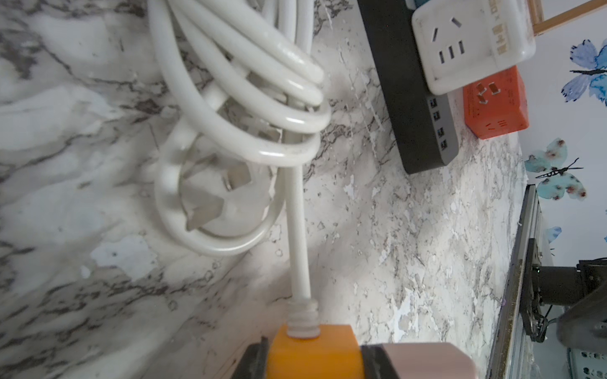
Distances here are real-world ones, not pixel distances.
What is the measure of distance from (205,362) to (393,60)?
21.4cm

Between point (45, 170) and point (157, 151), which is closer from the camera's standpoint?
point (45, 170)

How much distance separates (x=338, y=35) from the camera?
0.189 meters

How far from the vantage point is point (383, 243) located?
19.3cm

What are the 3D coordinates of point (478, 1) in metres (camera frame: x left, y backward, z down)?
(-0.108, -0.175, -0.108)

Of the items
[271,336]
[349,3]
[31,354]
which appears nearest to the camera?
[31,354]

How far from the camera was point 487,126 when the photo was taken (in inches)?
14.02

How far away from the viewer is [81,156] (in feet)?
0.289

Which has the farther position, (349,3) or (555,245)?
(555,245)

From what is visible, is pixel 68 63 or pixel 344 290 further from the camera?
pixel 344 290

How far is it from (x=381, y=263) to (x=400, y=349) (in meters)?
0.082

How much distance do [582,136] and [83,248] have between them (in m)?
0.869

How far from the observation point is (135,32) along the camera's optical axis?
0.103m

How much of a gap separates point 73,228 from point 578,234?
0.975m

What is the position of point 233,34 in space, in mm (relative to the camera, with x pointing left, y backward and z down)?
(19, -80, -40)

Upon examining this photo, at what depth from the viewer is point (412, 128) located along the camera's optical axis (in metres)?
0.218

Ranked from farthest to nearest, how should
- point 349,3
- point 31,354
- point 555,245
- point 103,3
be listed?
point 555,245 > point 349,3 > point 103,3 > point 31,354

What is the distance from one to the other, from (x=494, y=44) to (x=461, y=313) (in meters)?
0.227

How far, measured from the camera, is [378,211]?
0.194 meters

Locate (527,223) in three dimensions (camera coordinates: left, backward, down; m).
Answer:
(-0.440, -0.536, 0.062)

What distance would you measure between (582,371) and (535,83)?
2.226 ft

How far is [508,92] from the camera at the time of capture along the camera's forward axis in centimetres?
32.7

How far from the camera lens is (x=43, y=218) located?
8.0 centimetres
